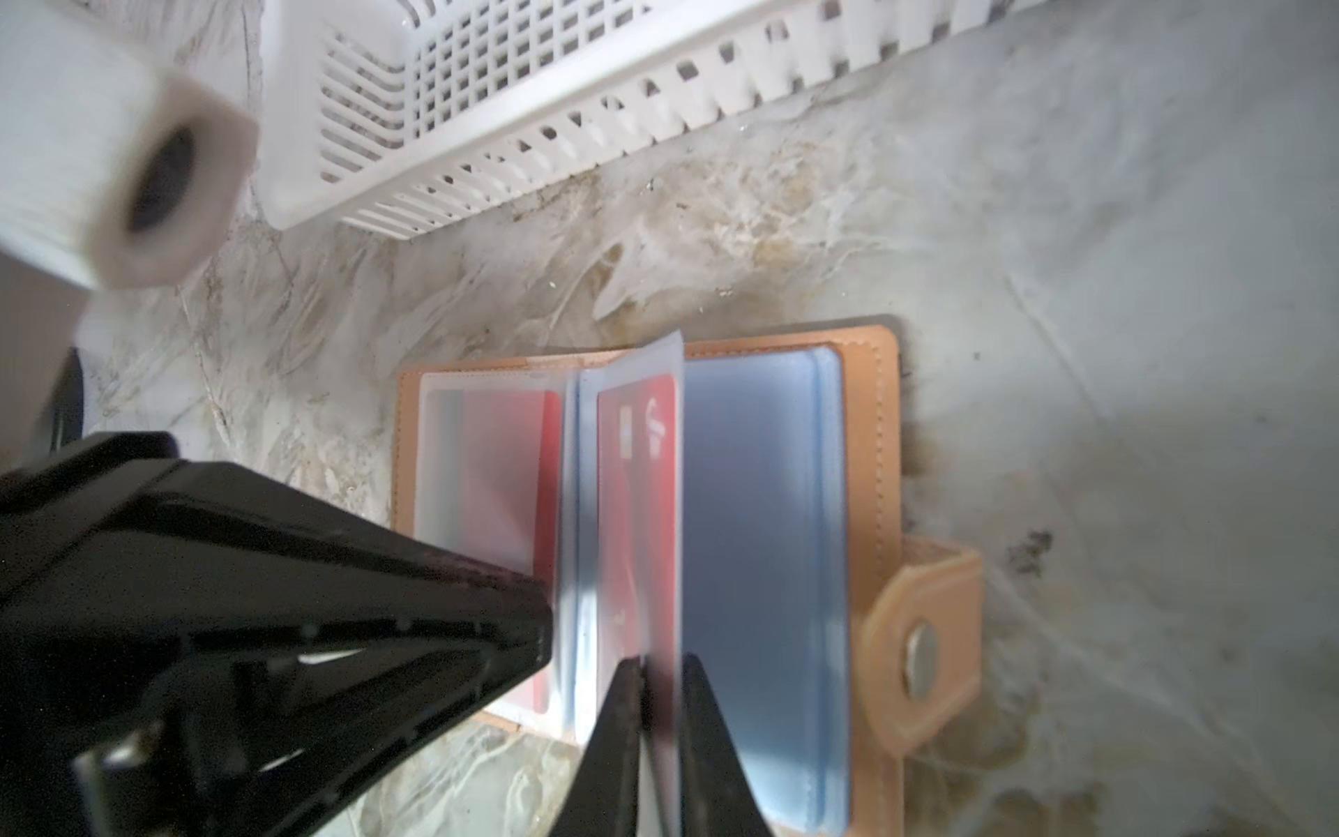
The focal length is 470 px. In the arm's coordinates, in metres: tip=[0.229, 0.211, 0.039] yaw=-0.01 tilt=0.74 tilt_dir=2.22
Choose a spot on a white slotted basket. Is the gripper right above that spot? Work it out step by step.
White slotted basket: pixel (425, 71)
Going straight down, the gripper lands at: (662, 684)
Error right in the picture ≈ -0.115 m
Error up in the picture ≈ 0.181 m
Picture right, in the arm's axes = (cos(yaw), sin(yaw)) = (cos(-0.01), sin(-0.01)) = (1.000, -0.010)
Picture up, in the arm's axes = (-sin(yaw), cos(yaw)) = (0.010, 1.000)
Move = error right × picture right + error up × picture up = -0.115 × (1.000, -0.010) + 0.181 × (0.010, 1.000) = (-0.113, 0.182) m
New position = tip + move = (0.229, 0.211) + (-0.113, 0.182) = (0.116, 0.393) m
Length of the move = √((-0.113)² + 0.182²) = 0.214 m
Lined up (within 0.02 m)? 0.214 ≥ 0.02, so no
